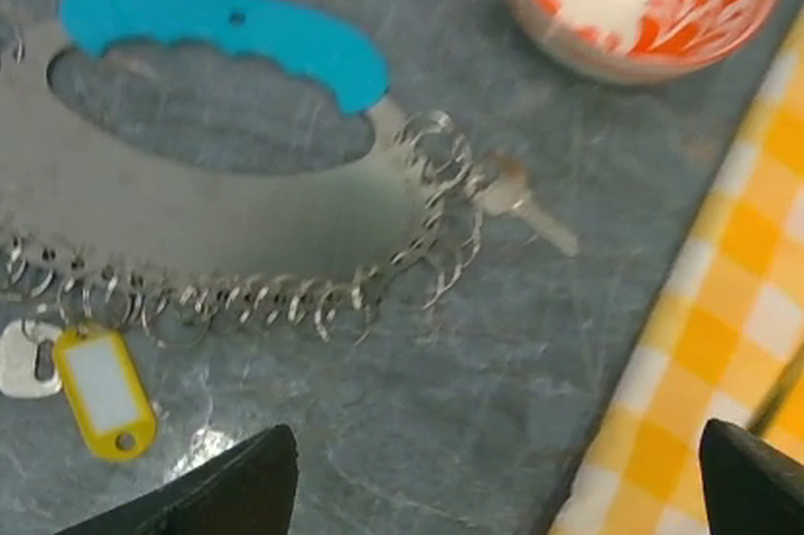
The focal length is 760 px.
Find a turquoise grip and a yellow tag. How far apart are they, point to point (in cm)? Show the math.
Turquoise grip: at (111, 6), depth ~ 27.3 cm
Yellow tag: at (111, 406), depth ~ 25.2 cm
Offset across the image ~ 14.5 cm
Depth offset = 27.3 - 25.2 = 2.1 cm
Distance = sqrt(offset across the image**2 + depth offset**2) = sqrt(14.5**2 + 2.1**2) = 14.7 cm
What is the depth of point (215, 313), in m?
0.267
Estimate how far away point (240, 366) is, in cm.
26.7
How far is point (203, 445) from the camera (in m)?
0.260
